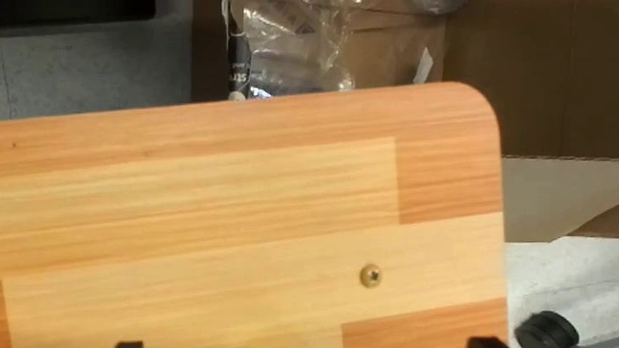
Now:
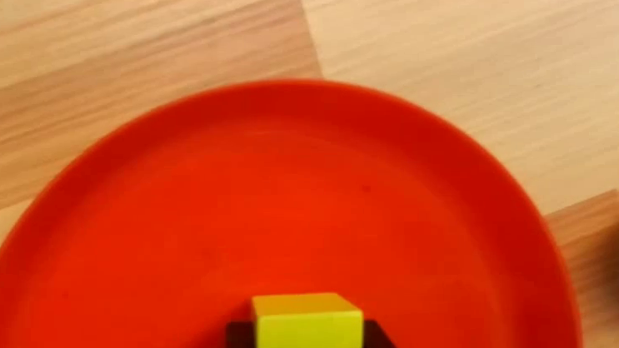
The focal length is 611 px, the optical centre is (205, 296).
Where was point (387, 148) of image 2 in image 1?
out of view
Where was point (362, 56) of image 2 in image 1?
[46, 345]
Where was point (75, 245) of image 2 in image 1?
out of view
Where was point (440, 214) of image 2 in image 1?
out of view
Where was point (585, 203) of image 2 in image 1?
out of view
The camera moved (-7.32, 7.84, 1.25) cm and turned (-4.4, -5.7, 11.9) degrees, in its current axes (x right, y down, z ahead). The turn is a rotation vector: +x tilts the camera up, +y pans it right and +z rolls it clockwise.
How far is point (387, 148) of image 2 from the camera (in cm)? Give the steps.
Same point in image 1: out of view, so can't triangulate
Depth ≈ 17.6 cm
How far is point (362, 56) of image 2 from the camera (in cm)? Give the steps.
Same point in image 1: (46, 345)
Lens distortion: small
Corrected for the turn = (46, 345) rotated by (4.4, 5.7, -11.9) degrees = (118, 322)
Shift in y = 322 − 56 = 266 px
Pixels from centre = 322 − 296 = 26 px
Depth = (focal length × move down − pixels from centre × move ahead) ÷ shift = (611 × 7.84 − 26 × 1.25) ÷ 266 = (4790.24 − 32.5) ÷ 266 = 4757.74 ÷ 266 = 17.9 cm
